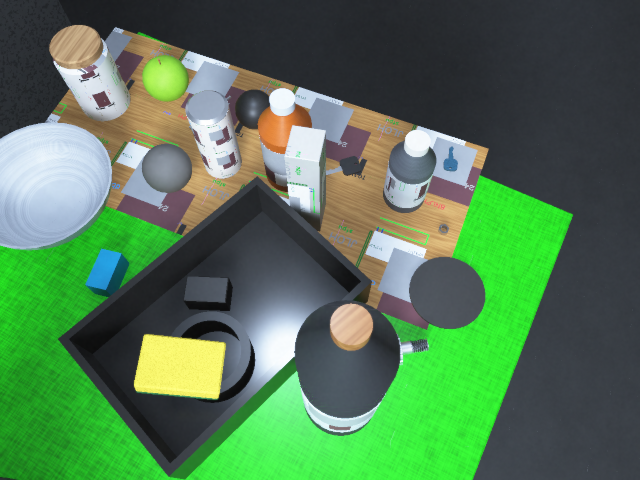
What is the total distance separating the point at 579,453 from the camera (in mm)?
1324

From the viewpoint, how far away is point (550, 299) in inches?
58.26

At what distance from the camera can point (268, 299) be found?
730mm

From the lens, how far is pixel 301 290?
2.412 feet

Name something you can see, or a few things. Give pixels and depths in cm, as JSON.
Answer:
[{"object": "key", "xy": [347, 167], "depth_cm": 81.2}, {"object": "ball", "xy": [251, 107], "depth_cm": 79.6}]

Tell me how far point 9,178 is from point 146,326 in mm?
293

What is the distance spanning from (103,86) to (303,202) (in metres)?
0.33

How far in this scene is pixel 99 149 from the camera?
30.32 inches

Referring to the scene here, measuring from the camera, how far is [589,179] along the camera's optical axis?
162.8 centimetres

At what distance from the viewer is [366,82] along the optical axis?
1.78 metres

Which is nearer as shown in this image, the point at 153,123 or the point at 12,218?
the point at 12,218

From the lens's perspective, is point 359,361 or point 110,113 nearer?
point 359,361

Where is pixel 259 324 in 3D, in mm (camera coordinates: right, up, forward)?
(-76, -106, 717)

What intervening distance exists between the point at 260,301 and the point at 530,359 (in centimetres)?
93.6

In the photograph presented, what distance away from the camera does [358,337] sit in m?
0.40

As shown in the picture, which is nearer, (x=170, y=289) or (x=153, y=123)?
(x=170, y=289)

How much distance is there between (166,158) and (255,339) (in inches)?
10.35

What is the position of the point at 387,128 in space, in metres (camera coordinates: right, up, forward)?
(0.100, 0.165, 0.843)
